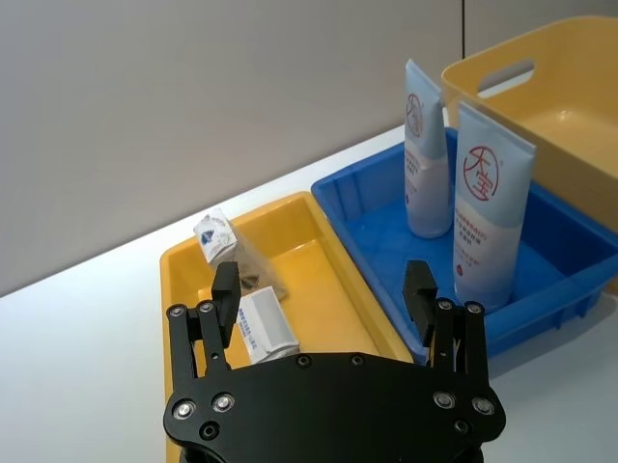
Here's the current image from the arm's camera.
> Which of these is closer to the viewer: the point at column 502, row 148 or the wrapped packet at column 217, row 236?
The point at column 502, row 148.
> How far does the speckled pack at column 266, row 327 lie from the point of view of this shot, in inches?
10.7 inches.
> Relative to the camera, is the point at column 339, row 322 farther off than the point at column 504, row 18?
No.
